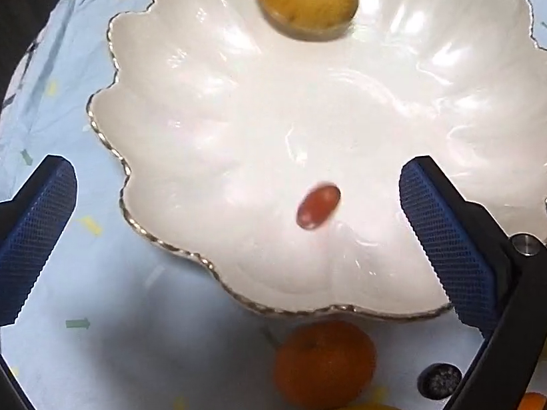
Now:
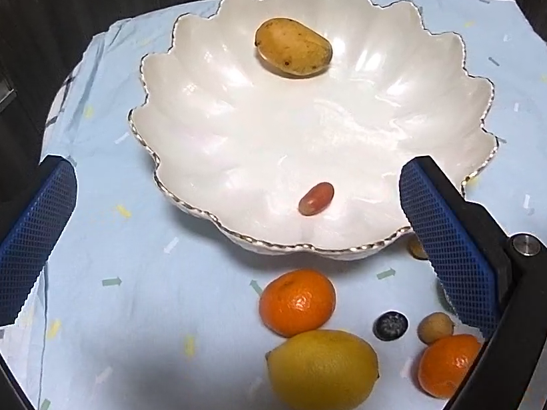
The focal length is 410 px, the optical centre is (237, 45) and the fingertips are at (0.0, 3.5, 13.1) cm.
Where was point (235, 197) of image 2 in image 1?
[235, 215]
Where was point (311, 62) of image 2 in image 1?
[325, 17]
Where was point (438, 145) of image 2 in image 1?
[506, 135]
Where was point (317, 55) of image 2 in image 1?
[333, 8]
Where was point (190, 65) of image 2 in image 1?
[177, 27]
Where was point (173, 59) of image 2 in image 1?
[154, 19]
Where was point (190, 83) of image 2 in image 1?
[176, 50]
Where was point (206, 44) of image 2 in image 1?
out of view
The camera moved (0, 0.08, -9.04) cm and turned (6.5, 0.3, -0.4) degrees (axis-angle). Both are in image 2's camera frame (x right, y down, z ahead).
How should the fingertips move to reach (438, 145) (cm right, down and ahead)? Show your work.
Same point in image 1: (506, 135)
Lens distortion: too large to triangulate
Estimated depth ≈ 29.8 cm
Right of the camera ≈ 16.4 cm
Down from the camera ≈ 8.2 cm
From the fingertips = (right, down, depth) - fingertips = (16.4, 8.2, 29.8) - (0.0, 3.5, 13.1) = (16.4, 4.7, 16.7) cm
Between the fingers? no
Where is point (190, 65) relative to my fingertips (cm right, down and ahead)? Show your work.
Same point in image 1: (177, 27)
Lens distortion: small
Without the rotation = (177, 27) rotated by (-6.5, -0.3, 0.4) degrees = (175, 73)
Disparity in x = 175 - 190 = -15 px
Pixels from centre = 175 - 237 = -62 px
Depth = (focal length * move right - pixels from centre * move ahead) / disparity = (410 * 0 - (-62) * (-9.04)) / (-15) = (0 - 560.48) / (-15) = -560.48 / (-15) = 37.4 cm
Right of the camera = (x - centre x) * depth / focal length = (190 - 237) * 37.4 / 410 = -4.3 cm
Down from the camera = (y - centre y) * depth / focal length = (65 - 45) * 37.4 / 410 = 1.8 cm
From the fingertips = (right, down, depth) - fingertips = (-4.3, 1.8, 37.4) - (0.0, 3.5, 13.1) = (-4.3, -1.7, 24.3) cm
Between the fingers? no
